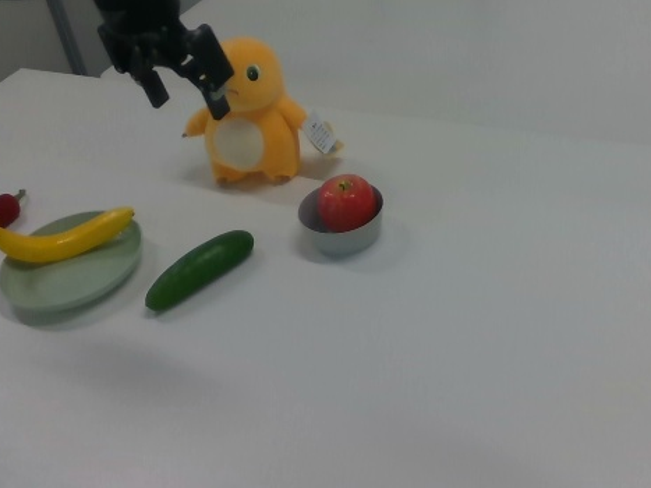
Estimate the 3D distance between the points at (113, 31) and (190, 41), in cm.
7.7
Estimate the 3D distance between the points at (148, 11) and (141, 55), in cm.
7.1
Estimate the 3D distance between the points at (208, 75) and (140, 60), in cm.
8.8
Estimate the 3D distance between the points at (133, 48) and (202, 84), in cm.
8.1
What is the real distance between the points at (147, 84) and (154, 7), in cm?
13.0
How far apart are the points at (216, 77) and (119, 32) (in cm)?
10.0
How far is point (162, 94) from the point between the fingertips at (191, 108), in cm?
4.5
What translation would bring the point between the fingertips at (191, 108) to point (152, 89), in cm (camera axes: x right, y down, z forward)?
-4.4, -2.0, 1.0
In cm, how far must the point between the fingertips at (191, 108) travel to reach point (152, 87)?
5.0
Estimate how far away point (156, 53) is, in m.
0.825
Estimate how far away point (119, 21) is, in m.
0.792
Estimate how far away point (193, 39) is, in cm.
79.5
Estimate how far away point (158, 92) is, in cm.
91.3
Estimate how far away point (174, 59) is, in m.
0.827
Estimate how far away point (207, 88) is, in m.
0.833
